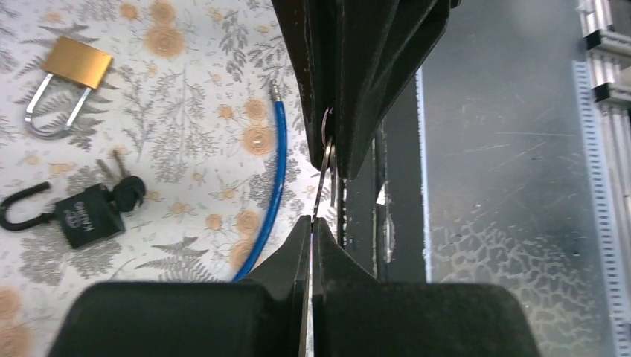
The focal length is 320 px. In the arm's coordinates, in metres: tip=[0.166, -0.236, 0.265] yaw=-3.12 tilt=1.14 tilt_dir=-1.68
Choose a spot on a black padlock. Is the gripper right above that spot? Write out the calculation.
Black padlock: pixel (89, 216)
Spot straight below the gripper: (261, 246)
Gap right in the image ≈ -0.177 m
Gap up in the image ≈ 0.027 m
Image right, in the arm's axes = (cos(yaw), sin(yaw)) = (cos(-3.12), sin(-3.12)) = (-1.000, -0.022)
Image up, in the arm's axes = (-sin(yaw), cos(yaw)) = (0.022, -1.000)
Move = gap right × image right + gap up × image up = -0.177 × (-1.000, -0.022) + 0.027 × (0.022, -1.000) = (0.178, -0.023) m
Target = tip + move = (0.166, -0.236) + (0.178, -0.023) = (0.344, -0.259) m
Length of the move = √(0.178² + (-0.023)²) = 0.179 m
Lined up (within 0.02 m)? 0.179 ≥ 0.02, so no
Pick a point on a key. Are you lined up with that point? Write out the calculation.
Key: pixel (128, 192)
Spot straight below the gripper: (261, 246)
Gap right in the image ≈ -0.147 m
Gap up in the image ≈ 0.054 m
Image right, in the arm's axes = (cos(yaw), sin(yaw)) = (cos(-3.12), sin(-3.12)) = (-1.000, -0.022)
Image up, in the arm's axes = (-sin(yaw), cos(yaw)) = (0.022, -1.000)
Move = gap right × image right + gap up × image up = -0.147 × (-1.000, -0.022) + 0.054 × (0.022, -1.000) = (0.148, -0.051) m
Target = tip + move = (0.166, -0.236) + (0.148, -0.051) = (0.314, -0.287) m
Length of the move = √(0.148² + (-0.051)²) = 0.157 m
Lined up (within 0.02 m)? 0.157 ≥ 0.02, so no
